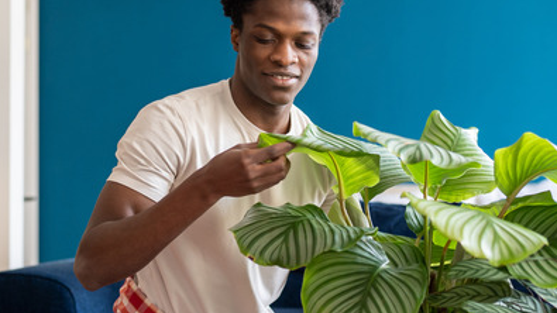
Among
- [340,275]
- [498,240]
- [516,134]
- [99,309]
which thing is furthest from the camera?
[516,134]

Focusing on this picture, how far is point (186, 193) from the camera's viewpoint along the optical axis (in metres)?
1.12

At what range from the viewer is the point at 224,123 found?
1.47 meters

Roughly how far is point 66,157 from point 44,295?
9.26 ft

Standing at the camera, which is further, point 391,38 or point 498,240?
point 391,38

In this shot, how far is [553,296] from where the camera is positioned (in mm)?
836

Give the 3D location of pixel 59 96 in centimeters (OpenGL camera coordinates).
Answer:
(-124, 34, -514)

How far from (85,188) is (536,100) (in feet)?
8.48

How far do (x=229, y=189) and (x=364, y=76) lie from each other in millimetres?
3970

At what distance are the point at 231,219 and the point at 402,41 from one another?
373 cm

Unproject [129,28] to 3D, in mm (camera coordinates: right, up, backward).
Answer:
(-842, 724, -5105)

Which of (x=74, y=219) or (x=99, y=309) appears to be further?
(x=74, y=219)

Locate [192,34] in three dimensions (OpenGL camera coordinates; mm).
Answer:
(-483, 692, -5071)

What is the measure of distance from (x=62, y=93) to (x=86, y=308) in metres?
2.89

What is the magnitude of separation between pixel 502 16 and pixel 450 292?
13.8ft

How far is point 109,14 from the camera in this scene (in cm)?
512

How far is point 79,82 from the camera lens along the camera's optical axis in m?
5.13

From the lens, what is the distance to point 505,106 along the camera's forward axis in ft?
15.9

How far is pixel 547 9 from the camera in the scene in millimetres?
4827

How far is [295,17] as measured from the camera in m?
1.43

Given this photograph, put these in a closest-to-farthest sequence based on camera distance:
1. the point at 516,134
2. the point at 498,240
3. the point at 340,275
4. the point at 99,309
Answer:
the point at 498,240 < the point at 340,275 < the point at 99,309 < the point at 516,134

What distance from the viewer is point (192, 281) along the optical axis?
4.52 feet

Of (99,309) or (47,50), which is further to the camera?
(47,50)
